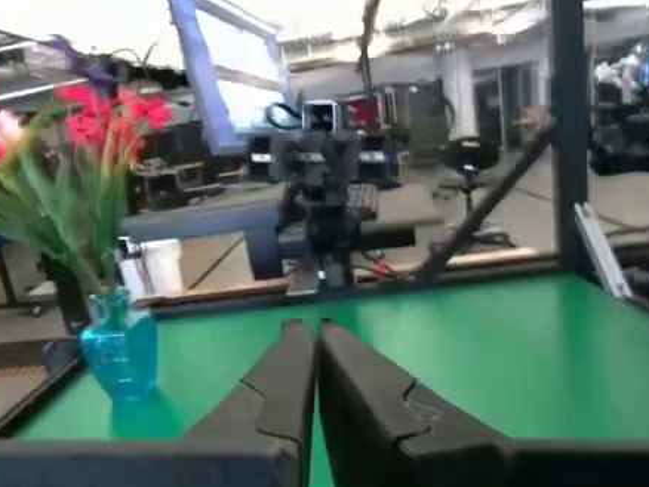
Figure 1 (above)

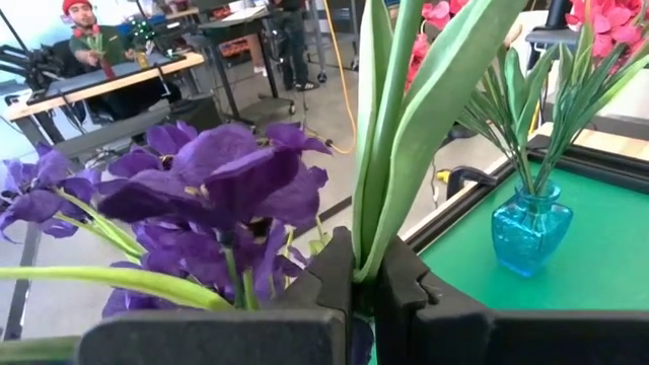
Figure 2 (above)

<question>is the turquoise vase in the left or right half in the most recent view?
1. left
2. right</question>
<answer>2. right</answer>
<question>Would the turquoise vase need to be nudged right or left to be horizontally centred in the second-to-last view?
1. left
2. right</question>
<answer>2. right</answer>
